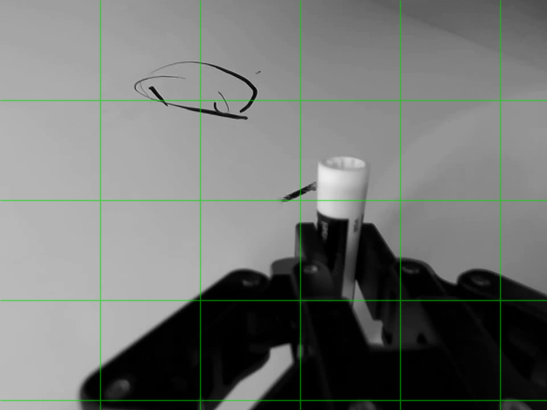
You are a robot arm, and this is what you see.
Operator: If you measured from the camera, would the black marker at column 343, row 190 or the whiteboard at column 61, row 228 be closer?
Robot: The black marker is closest.
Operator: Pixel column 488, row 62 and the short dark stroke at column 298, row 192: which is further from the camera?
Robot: pixel column 488, row 62
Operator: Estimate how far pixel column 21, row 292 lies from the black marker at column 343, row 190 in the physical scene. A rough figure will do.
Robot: I get 170 mm.
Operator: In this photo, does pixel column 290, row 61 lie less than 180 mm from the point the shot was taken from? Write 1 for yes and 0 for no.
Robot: 0
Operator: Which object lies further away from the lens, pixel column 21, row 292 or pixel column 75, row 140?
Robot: I'd go with pixel column 75, row 140.
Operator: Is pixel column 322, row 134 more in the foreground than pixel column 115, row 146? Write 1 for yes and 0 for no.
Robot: 0
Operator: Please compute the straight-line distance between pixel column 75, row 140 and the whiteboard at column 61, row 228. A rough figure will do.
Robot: Around 78 mm.
